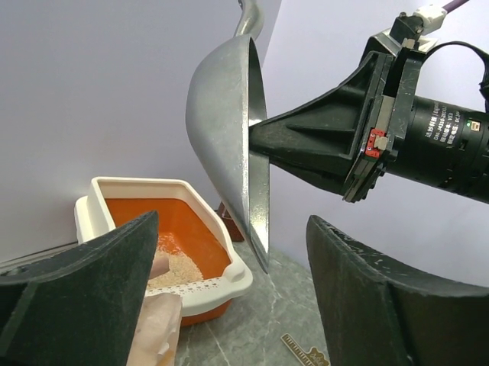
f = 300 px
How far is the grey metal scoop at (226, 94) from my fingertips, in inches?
2.4
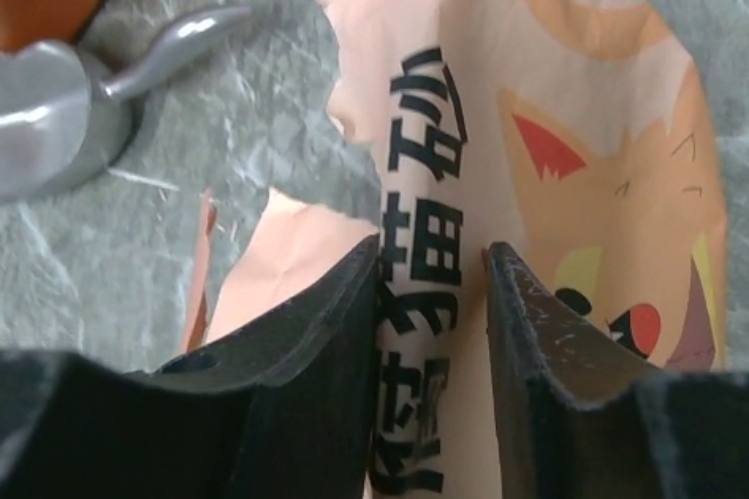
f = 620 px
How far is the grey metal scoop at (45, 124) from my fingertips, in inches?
13.2
